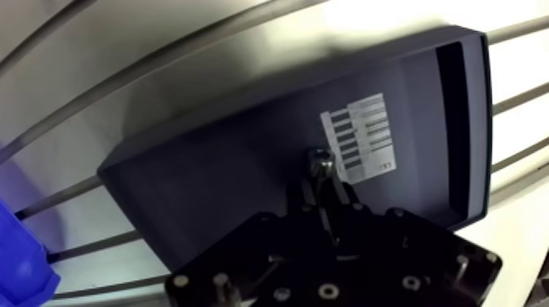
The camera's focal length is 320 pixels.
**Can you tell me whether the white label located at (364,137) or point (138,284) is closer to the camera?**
white label located at (364,137)

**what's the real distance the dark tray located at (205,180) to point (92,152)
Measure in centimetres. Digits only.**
7.5

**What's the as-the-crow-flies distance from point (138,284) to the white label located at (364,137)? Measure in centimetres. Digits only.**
21.8

